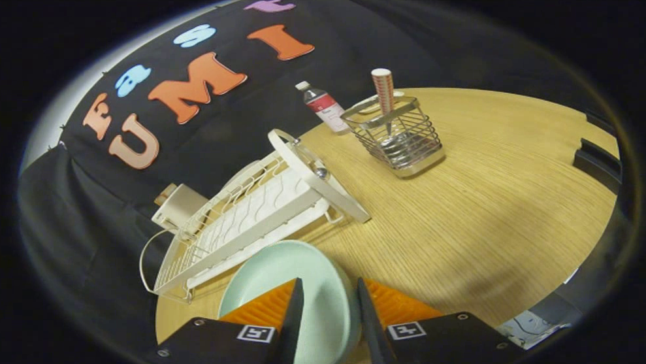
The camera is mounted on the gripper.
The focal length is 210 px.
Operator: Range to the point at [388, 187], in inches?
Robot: Maybe 9.9 in.
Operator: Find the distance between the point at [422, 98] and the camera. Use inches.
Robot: Roughly 14.8 in from the viewpoint.
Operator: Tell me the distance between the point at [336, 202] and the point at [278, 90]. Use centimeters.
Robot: Around 65.4 cm, point to point.
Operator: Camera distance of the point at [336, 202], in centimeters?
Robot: That's 21.3 cm.
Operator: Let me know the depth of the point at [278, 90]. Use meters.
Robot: I'd say 0.697 m.
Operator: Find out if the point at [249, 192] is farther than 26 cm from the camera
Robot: yep
